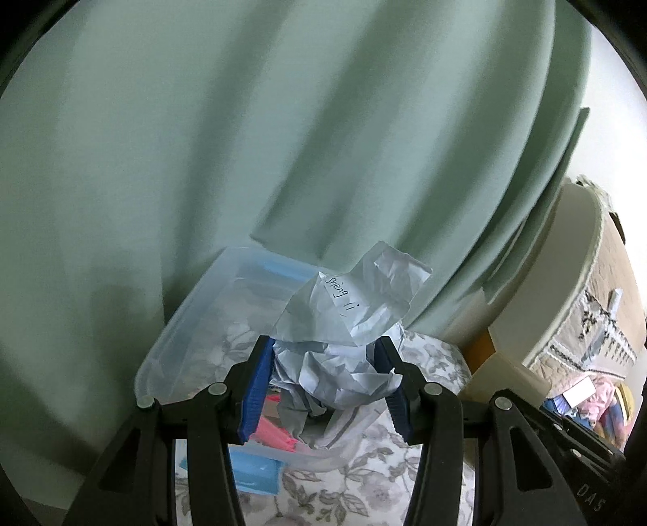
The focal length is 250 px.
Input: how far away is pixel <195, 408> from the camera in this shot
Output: 6.4 cm
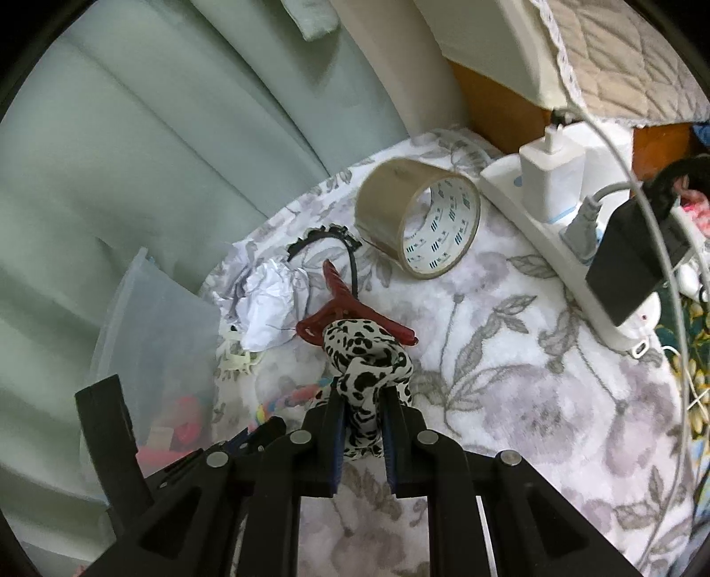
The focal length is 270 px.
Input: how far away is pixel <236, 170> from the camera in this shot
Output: 30.0 cm
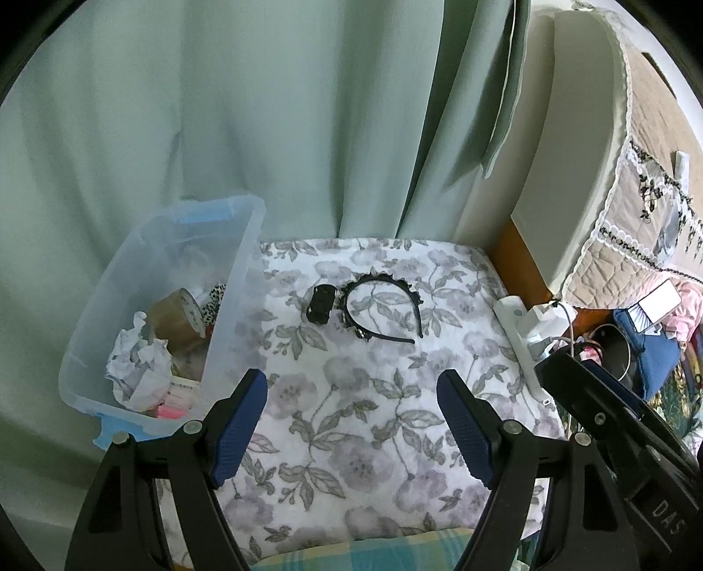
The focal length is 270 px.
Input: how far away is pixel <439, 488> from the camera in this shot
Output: 25.5 cm
